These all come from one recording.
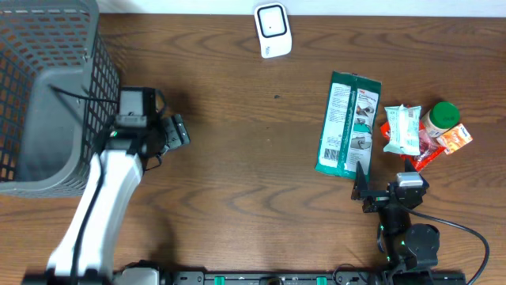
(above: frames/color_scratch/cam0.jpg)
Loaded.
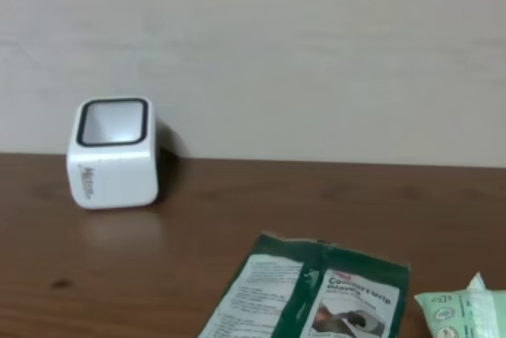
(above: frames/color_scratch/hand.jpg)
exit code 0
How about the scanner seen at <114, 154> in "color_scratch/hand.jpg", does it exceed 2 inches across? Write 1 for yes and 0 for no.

1

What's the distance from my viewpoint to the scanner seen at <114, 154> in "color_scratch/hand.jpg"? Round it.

It's roughly 18 inches from the lens.

